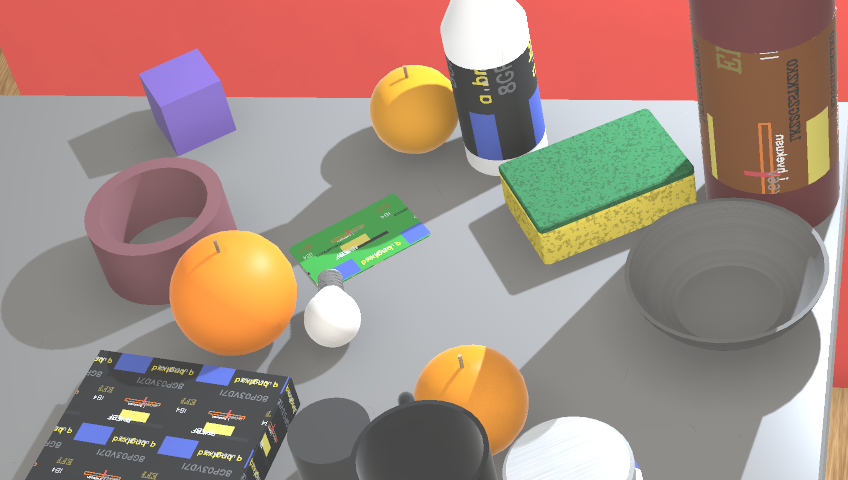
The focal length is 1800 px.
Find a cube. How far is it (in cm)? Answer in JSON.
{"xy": [187, 102], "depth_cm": 131.9}
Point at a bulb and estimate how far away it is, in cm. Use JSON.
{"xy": [331, 312], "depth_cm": 115.0}
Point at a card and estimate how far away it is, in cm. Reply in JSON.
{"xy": [361, 239], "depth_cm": 124.3}
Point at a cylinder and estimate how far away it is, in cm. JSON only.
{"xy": [326, 438], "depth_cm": 106.4}
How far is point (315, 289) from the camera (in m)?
1.216
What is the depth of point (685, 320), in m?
1.133
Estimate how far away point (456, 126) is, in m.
1.312
